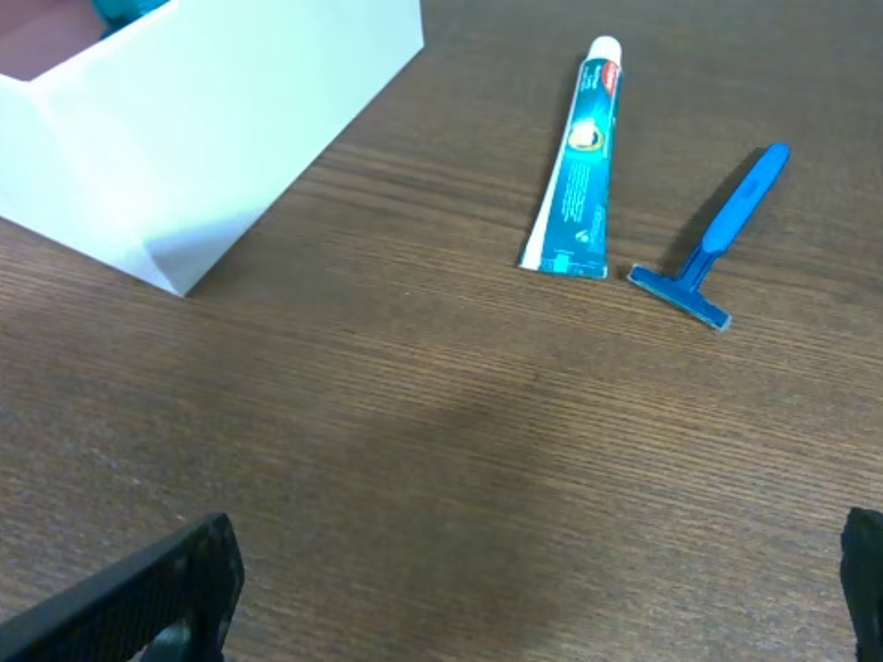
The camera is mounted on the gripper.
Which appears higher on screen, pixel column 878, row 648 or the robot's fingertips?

The robot's fingertips

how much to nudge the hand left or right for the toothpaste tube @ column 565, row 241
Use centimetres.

Right by 1.5 cm

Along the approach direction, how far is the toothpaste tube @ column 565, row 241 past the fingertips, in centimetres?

16.3 cm

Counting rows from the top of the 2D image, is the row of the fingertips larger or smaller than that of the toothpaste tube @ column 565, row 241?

Larger

